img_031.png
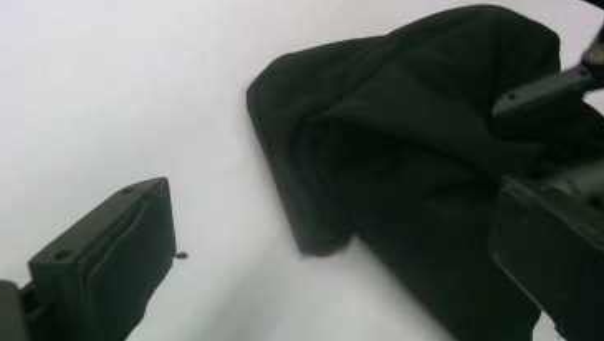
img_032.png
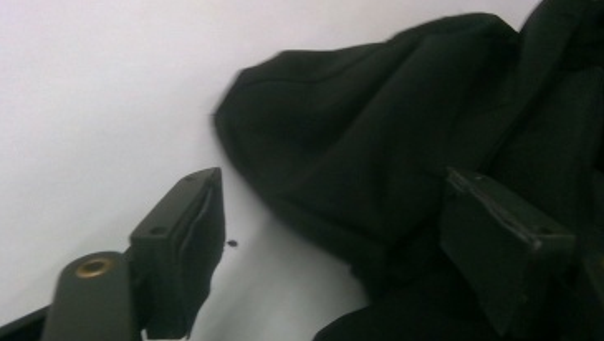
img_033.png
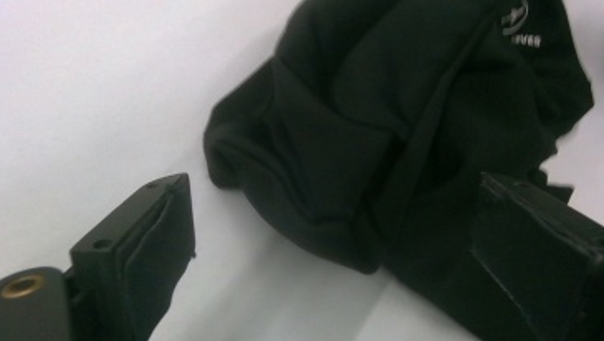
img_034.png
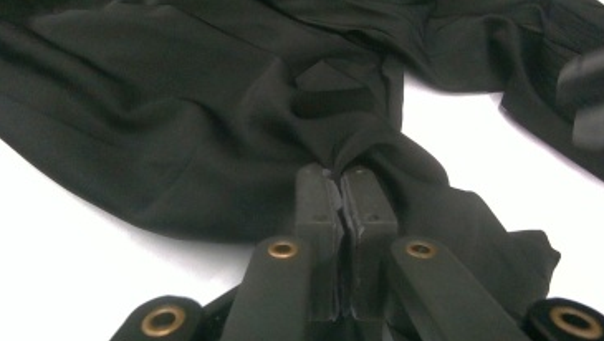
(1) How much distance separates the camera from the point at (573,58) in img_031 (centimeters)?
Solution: approximately 32.4 cm
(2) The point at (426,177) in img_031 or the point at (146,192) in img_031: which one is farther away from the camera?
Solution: the point at (426,177) in img_031
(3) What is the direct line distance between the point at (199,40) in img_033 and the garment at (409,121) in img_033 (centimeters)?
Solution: approximately 15.2 cm
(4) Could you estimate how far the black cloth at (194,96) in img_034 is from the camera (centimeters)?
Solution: approximately 17.9 cm
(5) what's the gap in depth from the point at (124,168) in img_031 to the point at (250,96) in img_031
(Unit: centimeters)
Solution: approximately 3.4 cm
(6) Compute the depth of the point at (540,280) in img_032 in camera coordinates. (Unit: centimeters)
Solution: approximately 6.8 cm
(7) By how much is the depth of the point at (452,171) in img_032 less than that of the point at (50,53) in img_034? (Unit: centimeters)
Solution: 7.8 cm
